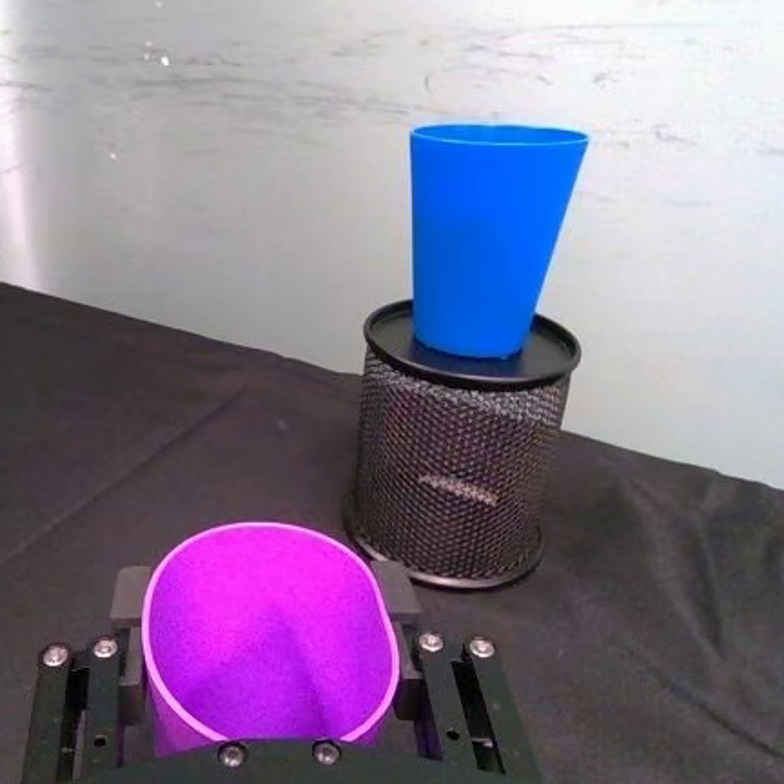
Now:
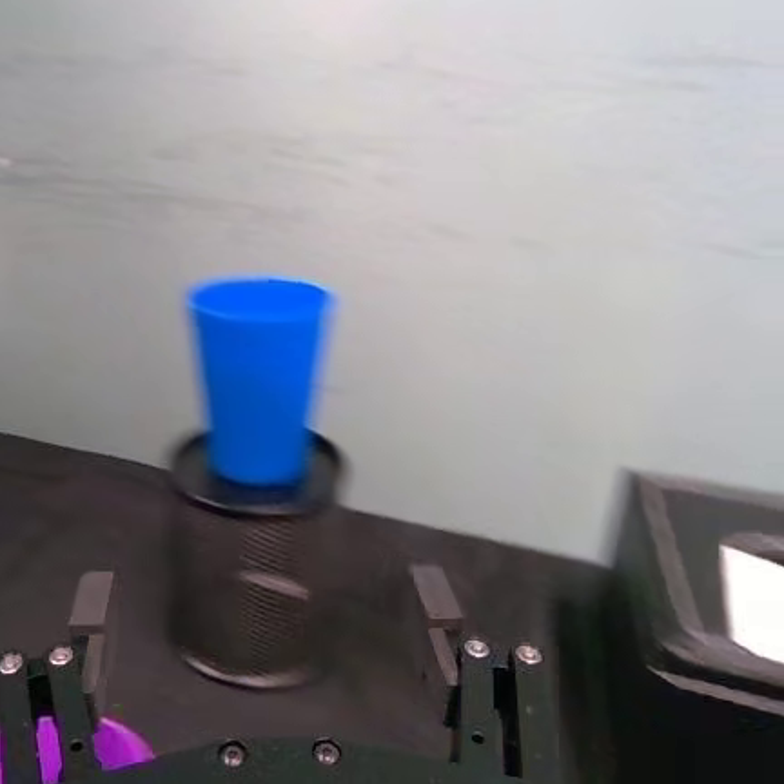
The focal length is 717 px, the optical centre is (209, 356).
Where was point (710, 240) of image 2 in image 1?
out of view
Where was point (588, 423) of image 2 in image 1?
out of view
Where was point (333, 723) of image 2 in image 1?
[527, 629]
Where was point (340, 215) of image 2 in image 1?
[538, 119]
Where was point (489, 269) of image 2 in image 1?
[717, 184]
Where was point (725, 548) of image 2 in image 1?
out of view
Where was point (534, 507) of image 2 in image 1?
[737, 465]
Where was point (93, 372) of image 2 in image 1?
[246, 287]
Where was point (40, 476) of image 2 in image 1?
[202, 364]
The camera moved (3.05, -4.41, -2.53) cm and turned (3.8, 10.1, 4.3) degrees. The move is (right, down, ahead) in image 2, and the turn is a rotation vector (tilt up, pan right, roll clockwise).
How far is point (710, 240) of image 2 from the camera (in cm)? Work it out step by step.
Same point in image 1: out of view, so can't triangulate
Depth: about 59.5 cm
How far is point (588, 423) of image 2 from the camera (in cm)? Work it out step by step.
Same point in image 1: out of view, so can't triangulate
Depth: about 68.3 cm
